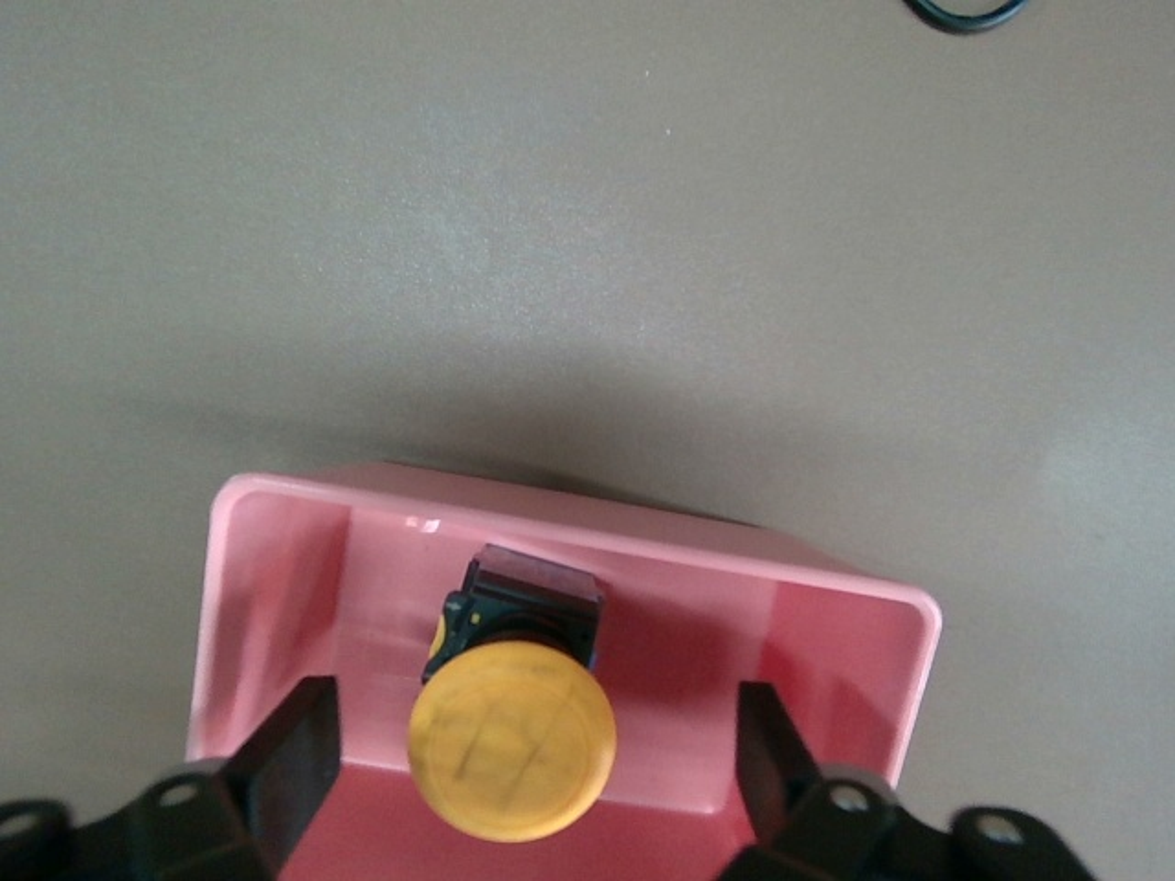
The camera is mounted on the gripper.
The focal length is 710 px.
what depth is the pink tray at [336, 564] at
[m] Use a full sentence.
The pink tray at [336, 564] lies at roughly 0.195 metres from the camera.
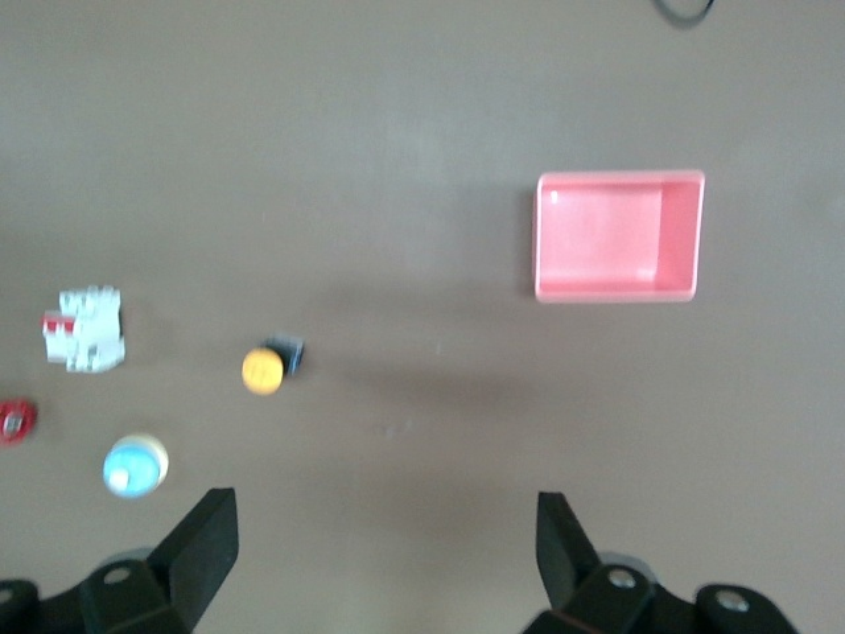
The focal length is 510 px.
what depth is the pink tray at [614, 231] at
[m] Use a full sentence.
The pink tray at [614, 231] lies at roughly 0.513 metres from the camera.
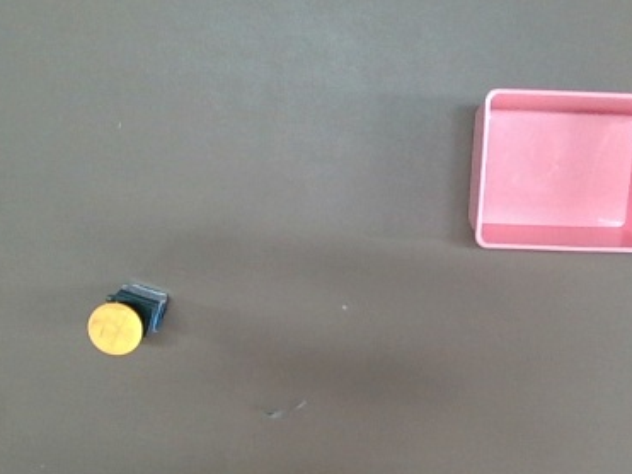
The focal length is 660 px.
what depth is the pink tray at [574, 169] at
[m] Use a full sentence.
The pink tray at [574, 169] lies at roughly 0.520 metres from the camera.
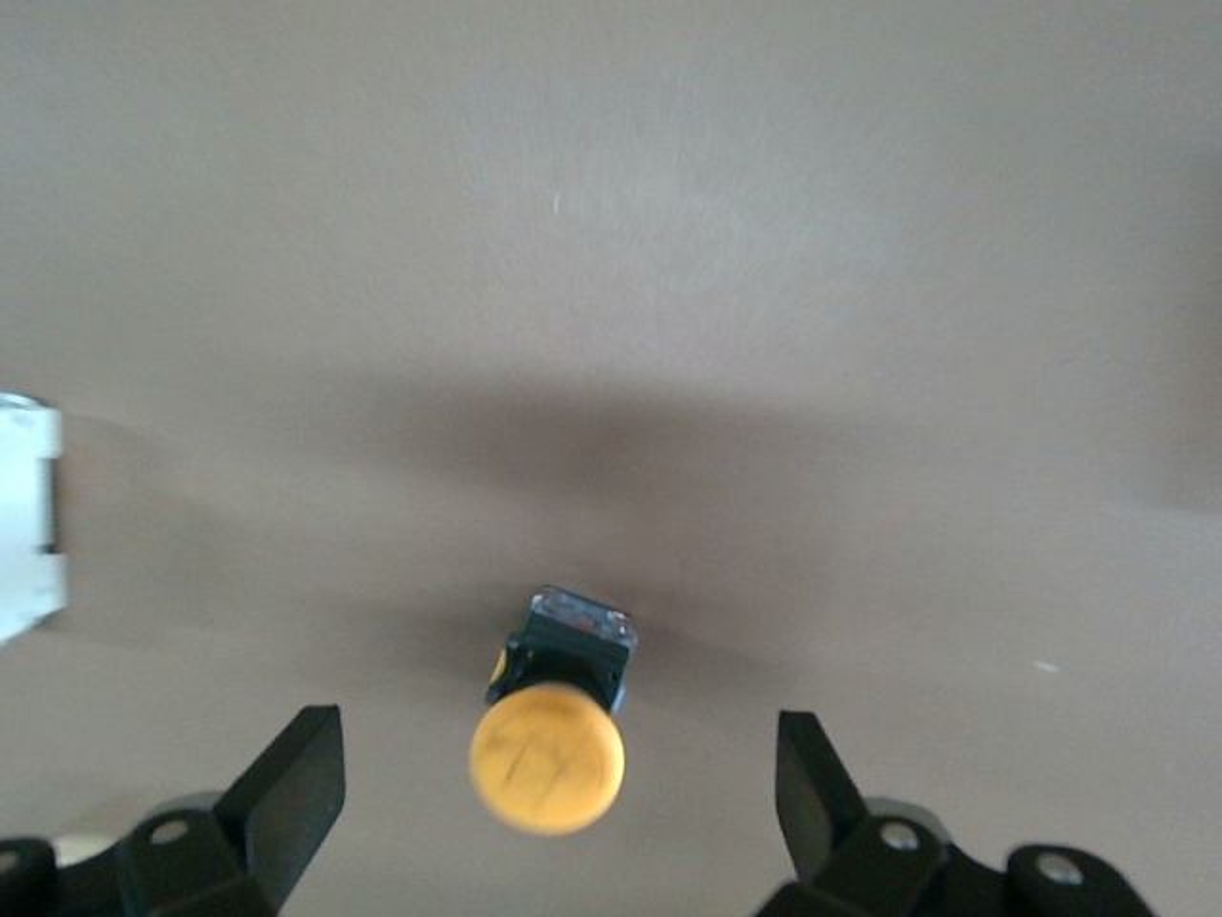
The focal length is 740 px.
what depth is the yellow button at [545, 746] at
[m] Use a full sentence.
The yellow button at [545, 746] lies at roughly 0.180 metres from the camera.
